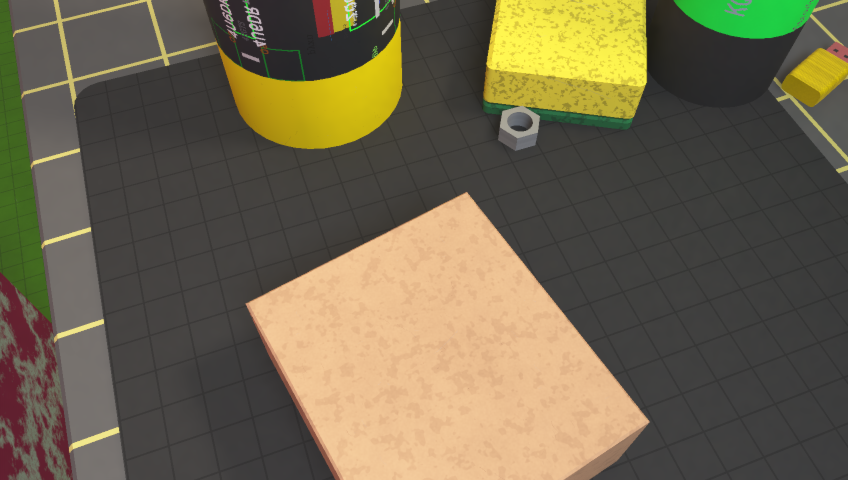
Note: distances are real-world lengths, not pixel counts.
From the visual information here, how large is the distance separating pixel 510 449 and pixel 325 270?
0.08 meters

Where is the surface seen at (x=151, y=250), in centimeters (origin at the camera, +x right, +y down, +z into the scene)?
(-10.6, 0.4, 27.9)

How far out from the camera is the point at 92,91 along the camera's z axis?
12.76 inches

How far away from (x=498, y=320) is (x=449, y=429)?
0.04 m

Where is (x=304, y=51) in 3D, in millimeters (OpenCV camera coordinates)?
(-43, -68, 260)

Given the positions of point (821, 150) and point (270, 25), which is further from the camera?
point (821, 150)

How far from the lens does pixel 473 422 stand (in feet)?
0.66

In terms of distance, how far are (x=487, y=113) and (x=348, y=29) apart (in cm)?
8.3

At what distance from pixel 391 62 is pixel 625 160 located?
10.6 centimetres

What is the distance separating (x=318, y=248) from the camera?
280mm

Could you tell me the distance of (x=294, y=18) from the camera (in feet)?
0.81

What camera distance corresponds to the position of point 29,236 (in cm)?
131.4

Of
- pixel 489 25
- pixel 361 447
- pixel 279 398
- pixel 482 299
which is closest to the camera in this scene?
pixel 361 447

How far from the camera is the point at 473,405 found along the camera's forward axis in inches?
8.02

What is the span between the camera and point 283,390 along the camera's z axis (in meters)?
0.25

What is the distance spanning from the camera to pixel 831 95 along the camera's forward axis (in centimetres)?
32.5

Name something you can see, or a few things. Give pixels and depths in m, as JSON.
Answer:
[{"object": "nut", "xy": [519, 119], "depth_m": 0.311}, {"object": "box", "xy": [443, 361], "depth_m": 0.211}]
